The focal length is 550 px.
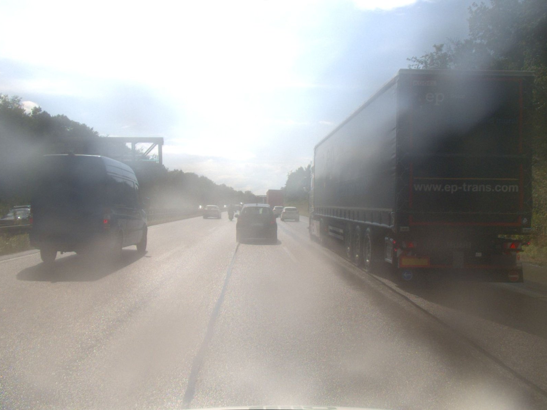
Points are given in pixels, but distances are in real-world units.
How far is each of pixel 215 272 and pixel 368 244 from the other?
377 centimetres

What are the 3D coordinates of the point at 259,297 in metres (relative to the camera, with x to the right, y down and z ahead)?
(-0.23, 1.52, 9.51)

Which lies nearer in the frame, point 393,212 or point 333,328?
point 333,328

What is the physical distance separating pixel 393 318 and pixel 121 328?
3.71m

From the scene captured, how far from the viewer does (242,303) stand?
354 inches

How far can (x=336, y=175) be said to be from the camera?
709 inches

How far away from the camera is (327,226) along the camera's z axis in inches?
807

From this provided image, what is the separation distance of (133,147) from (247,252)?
131 ft

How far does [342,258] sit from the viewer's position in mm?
16906

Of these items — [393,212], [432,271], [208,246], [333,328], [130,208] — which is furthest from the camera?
[208,246]

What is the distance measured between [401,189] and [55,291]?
6500 millimetres

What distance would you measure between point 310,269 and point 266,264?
1.45 metres

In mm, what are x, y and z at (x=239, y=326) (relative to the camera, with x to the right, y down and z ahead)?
(-445, 1509, 7214)

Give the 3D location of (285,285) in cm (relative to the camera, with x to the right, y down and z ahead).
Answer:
(23, 149, 1073)

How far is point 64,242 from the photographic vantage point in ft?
40.7

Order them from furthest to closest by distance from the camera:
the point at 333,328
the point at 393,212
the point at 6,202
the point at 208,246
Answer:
1. the point at 6,202
2. the point at 208,246
3. the point at 393,212
4. the point at 333,328

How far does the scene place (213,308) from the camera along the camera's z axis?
27.4 ft

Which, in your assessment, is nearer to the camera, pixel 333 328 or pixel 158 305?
pixel 333 328

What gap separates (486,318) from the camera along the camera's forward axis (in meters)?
7.92

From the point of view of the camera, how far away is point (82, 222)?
12444 mm

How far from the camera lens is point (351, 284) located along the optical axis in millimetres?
11217

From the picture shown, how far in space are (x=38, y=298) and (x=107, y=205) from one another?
424 cm

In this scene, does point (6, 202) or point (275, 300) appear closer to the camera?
point (275, 300)
